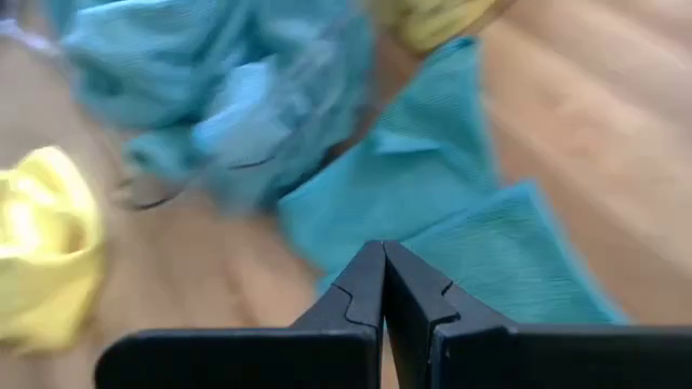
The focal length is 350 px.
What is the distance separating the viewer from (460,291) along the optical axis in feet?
0.236

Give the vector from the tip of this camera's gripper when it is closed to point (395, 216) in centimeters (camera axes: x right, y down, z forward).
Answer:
(1.7, -0.6, 11.0)

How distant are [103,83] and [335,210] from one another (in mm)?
159

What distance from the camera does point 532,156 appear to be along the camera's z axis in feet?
0.718

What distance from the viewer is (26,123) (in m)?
0.392

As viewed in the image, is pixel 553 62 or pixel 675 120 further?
pixel 553 62

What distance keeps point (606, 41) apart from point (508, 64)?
59 mm

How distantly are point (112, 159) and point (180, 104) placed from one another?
19.0cm

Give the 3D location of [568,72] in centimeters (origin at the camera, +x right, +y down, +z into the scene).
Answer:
(14.2, -8.0, 22.7)

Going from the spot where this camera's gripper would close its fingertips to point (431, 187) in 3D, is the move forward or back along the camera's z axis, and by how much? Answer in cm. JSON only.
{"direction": "forward", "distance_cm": 10.6}

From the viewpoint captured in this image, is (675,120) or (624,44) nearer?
(675,120)

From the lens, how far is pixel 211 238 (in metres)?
0.274

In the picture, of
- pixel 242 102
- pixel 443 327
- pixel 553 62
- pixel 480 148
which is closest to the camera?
pixel 443 327

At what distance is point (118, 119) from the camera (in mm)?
209

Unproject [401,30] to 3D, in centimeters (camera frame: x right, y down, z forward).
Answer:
(3.9, -12.6, 26.7)

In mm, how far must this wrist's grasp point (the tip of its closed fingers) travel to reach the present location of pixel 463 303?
44

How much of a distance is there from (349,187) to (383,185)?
0.074ft

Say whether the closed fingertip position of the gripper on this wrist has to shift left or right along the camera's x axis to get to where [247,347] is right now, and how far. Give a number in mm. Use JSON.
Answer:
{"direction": "left", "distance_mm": 21}

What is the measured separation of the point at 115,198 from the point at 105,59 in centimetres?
17.8

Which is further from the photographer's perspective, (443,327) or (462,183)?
(462,183)

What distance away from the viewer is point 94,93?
215 mm

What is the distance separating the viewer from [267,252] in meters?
0.256

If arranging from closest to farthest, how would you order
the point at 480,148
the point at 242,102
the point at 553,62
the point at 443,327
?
the point at 443,327 → the point at 242,102 → the point at 480,148 → the point at 553,62

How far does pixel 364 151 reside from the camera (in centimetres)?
23.3

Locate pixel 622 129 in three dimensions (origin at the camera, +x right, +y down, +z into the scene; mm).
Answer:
(162, -40, 208)

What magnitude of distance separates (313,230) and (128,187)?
7.85 inches

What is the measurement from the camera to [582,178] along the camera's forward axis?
8.13 inches
